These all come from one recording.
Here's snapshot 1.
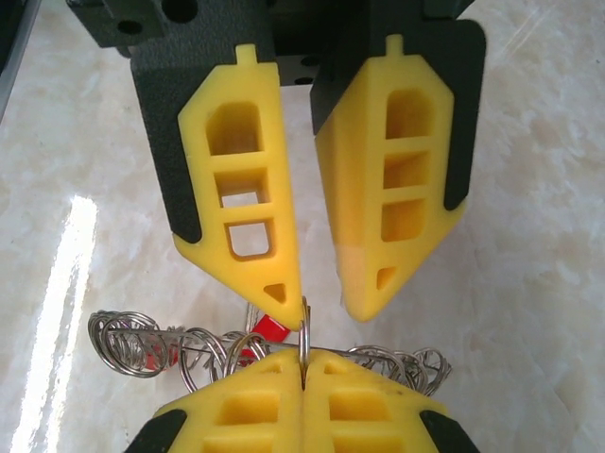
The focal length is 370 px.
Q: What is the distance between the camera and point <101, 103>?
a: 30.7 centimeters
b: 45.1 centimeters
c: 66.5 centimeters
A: a
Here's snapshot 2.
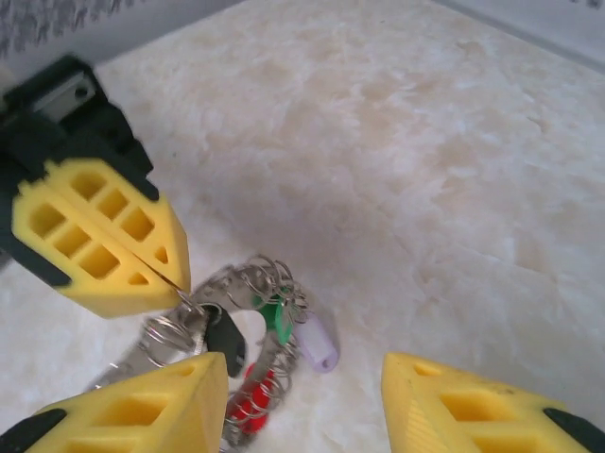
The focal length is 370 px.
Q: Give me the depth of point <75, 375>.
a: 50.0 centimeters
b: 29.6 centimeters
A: b
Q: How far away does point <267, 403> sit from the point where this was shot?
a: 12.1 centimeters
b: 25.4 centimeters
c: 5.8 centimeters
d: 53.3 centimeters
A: b
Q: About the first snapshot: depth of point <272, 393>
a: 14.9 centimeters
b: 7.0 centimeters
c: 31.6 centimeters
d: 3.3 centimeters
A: b
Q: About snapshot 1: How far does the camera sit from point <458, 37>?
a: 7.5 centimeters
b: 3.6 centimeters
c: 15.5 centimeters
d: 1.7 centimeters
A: a
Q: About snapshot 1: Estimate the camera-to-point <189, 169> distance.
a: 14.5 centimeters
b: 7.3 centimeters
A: b
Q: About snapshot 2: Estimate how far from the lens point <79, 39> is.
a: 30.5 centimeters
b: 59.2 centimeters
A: b
